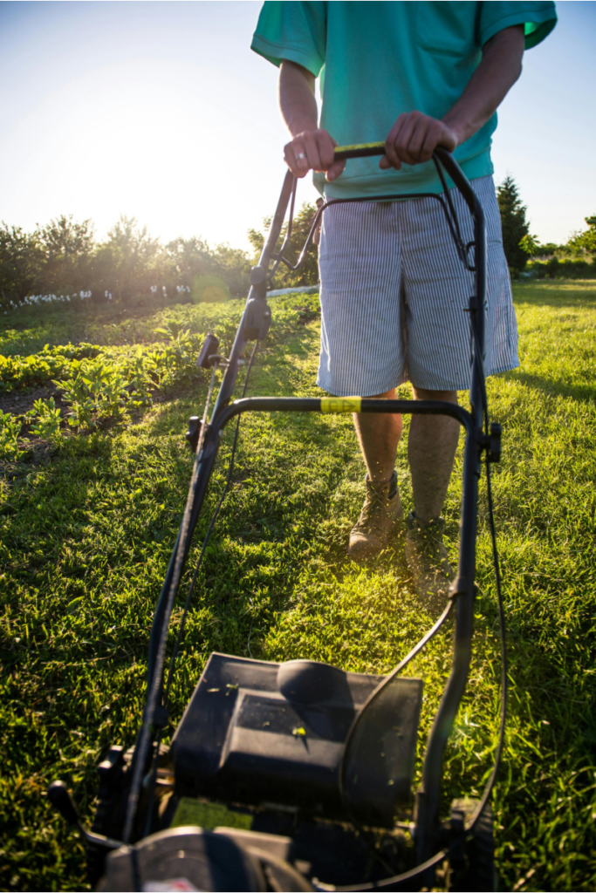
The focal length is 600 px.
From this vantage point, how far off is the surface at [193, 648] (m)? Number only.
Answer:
1.27
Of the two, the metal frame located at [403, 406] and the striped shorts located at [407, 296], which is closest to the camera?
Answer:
metal frame
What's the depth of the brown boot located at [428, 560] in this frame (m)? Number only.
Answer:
1.40
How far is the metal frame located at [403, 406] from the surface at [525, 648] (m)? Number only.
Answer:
0.65
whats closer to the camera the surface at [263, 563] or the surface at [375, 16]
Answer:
surface at [375, 16]
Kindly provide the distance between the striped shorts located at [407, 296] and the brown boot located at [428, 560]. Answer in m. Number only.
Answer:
0.61
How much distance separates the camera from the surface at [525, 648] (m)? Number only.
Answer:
1.23
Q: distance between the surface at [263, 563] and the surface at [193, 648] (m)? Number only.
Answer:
0.35
